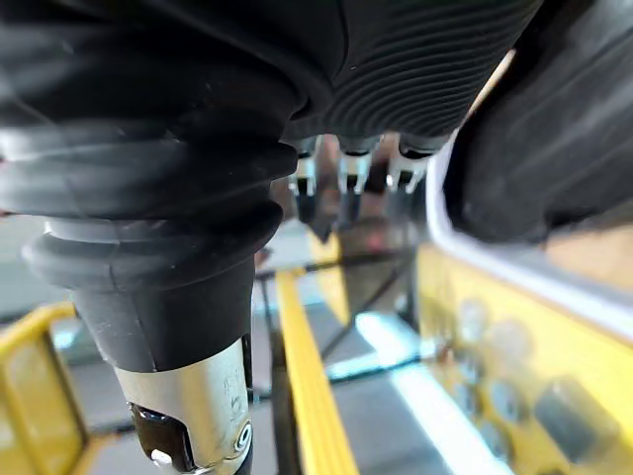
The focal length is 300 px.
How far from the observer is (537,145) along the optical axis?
196mm

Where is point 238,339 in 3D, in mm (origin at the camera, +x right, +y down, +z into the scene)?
(-18, 24, 78)

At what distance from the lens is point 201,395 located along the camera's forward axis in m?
0.075

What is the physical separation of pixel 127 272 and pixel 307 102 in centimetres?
5.1

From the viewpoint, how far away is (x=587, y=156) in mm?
171

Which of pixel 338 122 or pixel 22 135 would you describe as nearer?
pixel 22 135

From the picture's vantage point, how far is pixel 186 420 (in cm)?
7.6

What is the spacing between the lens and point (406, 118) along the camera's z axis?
7.8 cm

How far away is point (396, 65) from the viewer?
0.061 m

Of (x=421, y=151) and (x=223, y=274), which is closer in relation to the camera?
(x=223, y=274)

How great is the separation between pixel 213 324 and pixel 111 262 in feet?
0.084

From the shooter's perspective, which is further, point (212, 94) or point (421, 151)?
point (421, 151)

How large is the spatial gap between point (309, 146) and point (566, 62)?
171 mm

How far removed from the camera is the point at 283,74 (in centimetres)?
5.7

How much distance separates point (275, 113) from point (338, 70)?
0.053 feet

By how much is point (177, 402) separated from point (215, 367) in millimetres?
12

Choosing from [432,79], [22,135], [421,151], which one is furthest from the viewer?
[421,151]

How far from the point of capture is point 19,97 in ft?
0.130

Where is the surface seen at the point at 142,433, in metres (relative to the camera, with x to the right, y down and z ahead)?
(-0.043, 0.048, 0.077)

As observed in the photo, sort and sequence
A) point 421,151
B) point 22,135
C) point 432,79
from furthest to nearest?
point 421,151, point 432,79, point 22,135

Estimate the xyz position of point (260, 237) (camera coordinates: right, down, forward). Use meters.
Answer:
(-0.011, -0.003, 0.066)

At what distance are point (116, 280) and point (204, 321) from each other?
0.020 metres

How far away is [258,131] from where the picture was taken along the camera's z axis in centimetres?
6.0
